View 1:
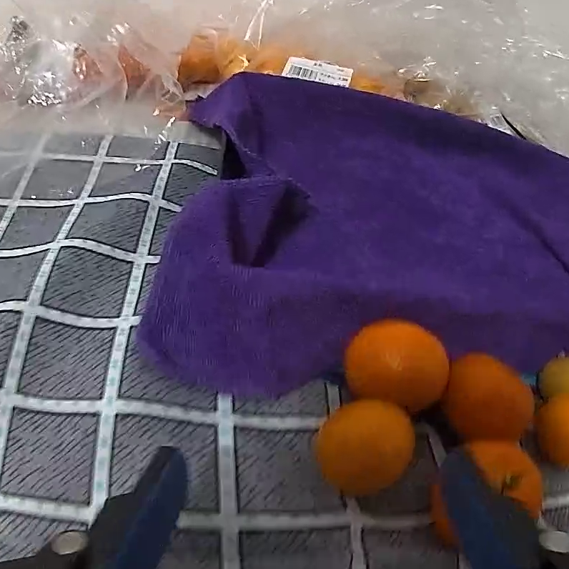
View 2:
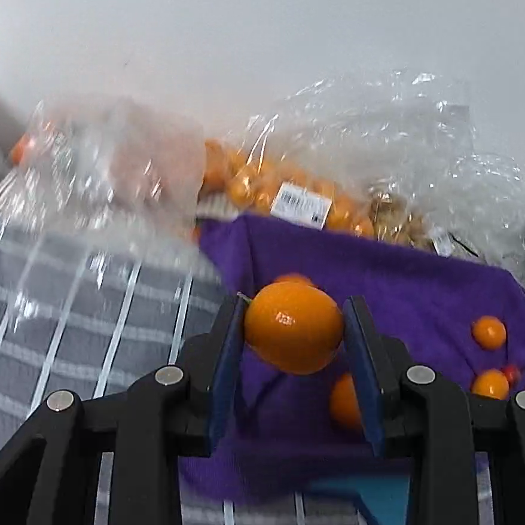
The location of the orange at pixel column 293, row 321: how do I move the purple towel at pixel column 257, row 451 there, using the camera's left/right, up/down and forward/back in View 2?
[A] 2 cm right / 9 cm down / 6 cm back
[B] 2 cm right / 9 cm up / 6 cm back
[B] 2 cm right / 9 cm up / 6 cm back
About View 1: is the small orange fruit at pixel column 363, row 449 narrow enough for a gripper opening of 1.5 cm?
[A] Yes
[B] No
[B] No
